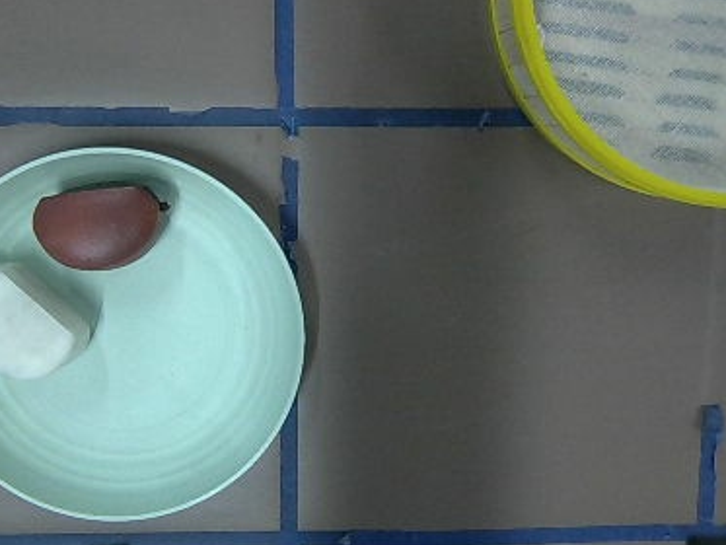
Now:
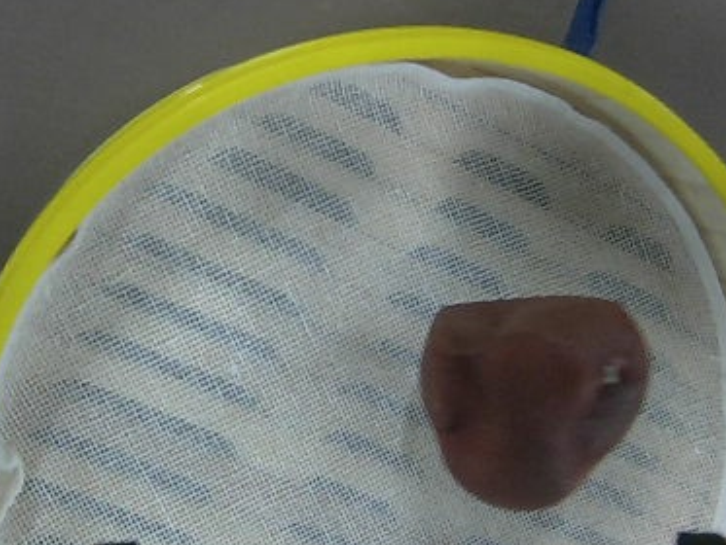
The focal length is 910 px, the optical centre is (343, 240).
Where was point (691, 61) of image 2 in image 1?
out of view
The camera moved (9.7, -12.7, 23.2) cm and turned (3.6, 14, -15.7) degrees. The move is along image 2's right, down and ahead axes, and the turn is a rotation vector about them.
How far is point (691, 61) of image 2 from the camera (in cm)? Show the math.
Match in image 1: out of view, so can't triangulate
Depth by eye ≈ 28.0 cm
